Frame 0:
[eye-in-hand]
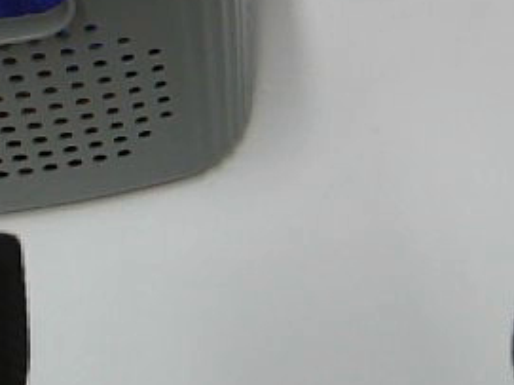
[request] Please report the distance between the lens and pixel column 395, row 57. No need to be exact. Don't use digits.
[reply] Forty-seven centimetres
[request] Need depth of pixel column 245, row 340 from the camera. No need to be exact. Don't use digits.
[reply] Thirty-nine centimetres
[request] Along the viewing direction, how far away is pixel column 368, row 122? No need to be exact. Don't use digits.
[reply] Forty-five centimetres
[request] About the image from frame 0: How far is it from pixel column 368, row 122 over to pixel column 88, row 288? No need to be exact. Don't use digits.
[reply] Fifteen centimetres
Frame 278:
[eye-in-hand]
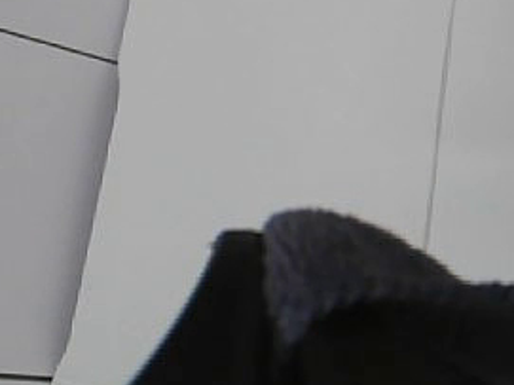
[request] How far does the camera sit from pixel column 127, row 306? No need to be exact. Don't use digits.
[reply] One hundred eleven centimetres
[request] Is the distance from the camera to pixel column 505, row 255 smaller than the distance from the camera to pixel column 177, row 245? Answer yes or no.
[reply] Yes
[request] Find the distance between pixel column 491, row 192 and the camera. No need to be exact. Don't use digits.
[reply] Seventy centimetres
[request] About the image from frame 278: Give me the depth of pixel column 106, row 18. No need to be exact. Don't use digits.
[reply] One hundred twenty-three centimetres
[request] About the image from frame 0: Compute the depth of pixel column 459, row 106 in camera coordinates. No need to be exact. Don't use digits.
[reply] Forty-five centimetres
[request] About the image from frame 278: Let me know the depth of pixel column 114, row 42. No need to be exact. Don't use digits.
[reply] One hundred twenty-four centimetres
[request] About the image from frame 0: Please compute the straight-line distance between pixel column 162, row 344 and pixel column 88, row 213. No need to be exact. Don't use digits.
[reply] Seven centimetres
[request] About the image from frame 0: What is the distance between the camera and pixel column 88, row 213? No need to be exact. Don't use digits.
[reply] Forty-three centimetres
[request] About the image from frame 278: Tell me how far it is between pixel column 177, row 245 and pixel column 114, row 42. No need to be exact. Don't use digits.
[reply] Thirty-four centimetres
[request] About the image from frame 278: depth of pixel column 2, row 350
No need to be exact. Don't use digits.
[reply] One hundred nineteen centimetres
